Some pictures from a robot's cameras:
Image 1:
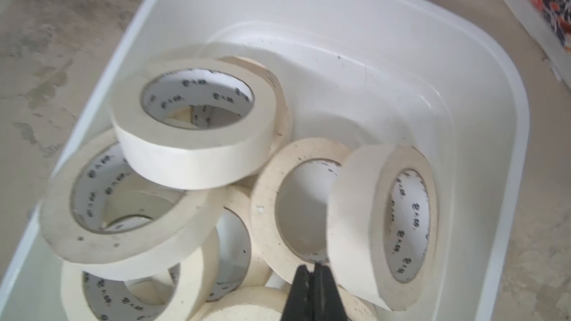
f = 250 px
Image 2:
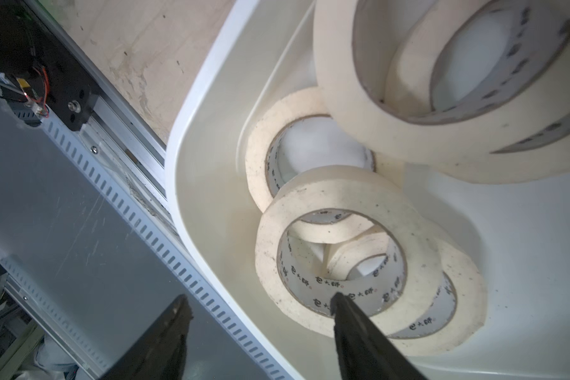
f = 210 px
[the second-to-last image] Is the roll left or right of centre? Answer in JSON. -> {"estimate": "left"}
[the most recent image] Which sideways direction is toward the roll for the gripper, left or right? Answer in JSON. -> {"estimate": "right"}
